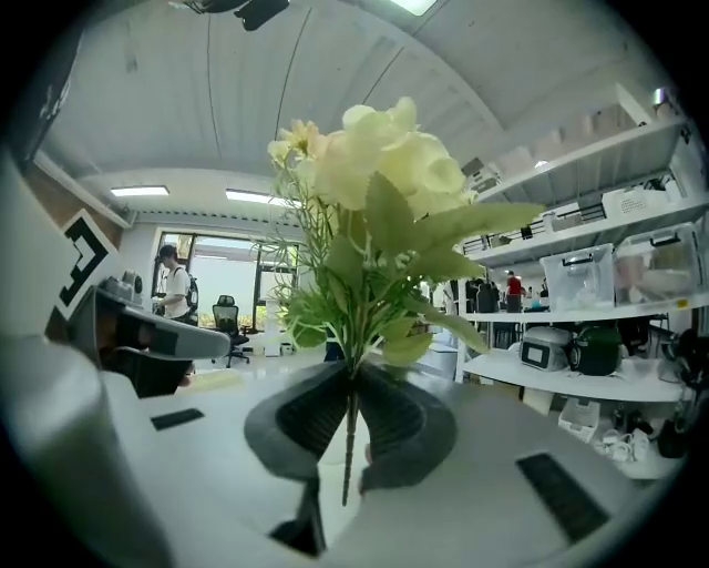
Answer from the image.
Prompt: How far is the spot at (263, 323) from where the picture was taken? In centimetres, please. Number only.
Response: 349

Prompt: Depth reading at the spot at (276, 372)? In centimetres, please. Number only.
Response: 227

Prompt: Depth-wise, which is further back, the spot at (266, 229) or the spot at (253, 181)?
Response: spot at (266, 229)

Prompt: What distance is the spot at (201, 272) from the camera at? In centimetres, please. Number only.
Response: 300

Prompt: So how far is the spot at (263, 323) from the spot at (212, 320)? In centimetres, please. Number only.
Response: 118

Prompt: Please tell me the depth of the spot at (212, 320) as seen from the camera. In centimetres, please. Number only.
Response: 301

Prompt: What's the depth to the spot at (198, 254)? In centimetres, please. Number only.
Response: 300

